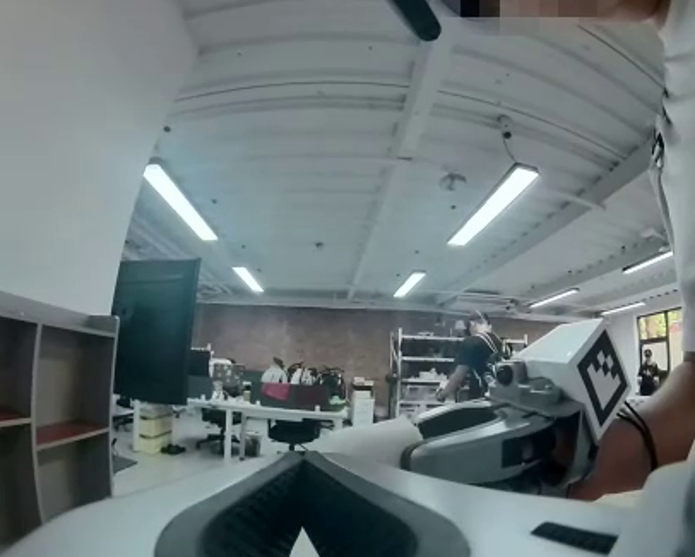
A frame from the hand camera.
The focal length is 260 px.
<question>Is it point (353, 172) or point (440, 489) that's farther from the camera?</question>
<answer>point (353, 172)</answer>
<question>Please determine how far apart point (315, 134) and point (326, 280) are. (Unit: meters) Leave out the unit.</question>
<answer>2.80</answer>
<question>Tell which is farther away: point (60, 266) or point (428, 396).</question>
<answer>point (428, 396)</answer>
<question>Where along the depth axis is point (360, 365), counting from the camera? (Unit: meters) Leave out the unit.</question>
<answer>4.60</answer>
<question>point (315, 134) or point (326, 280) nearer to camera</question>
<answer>point (315, 134)</answer>
